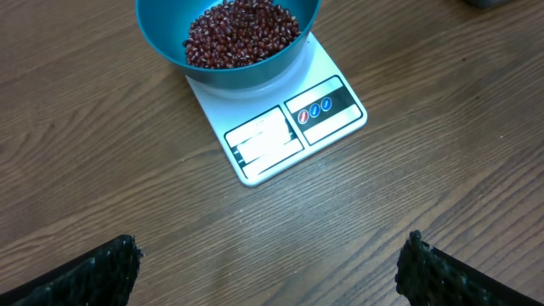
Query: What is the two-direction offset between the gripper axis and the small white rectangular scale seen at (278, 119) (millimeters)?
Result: right by 6, then down by 24
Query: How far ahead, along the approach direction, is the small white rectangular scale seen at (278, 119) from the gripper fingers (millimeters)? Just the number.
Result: 208
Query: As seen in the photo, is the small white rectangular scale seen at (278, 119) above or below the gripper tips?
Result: above
